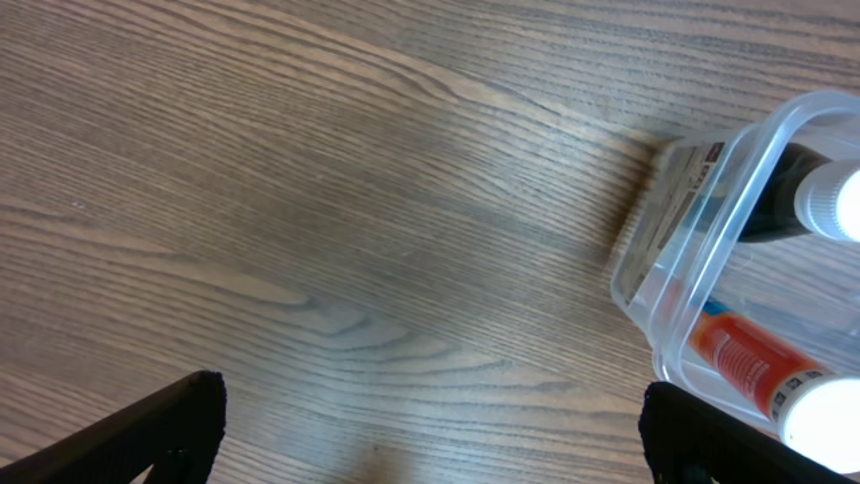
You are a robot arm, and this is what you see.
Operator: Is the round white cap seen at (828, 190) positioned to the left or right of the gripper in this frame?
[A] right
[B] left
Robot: [A] right
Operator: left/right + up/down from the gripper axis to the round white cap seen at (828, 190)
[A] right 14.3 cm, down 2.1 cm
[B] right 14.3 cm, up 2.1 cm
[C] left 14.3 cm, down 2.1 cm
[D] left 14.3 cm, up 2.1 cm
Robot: [B] right 14.3 cm, up 2.1 cm
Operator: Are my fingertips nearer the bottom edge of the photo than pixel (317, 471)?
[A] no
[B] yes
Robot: [A] no
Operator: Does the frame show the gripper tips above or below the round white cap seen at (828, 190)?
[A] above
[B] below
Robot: [B] below
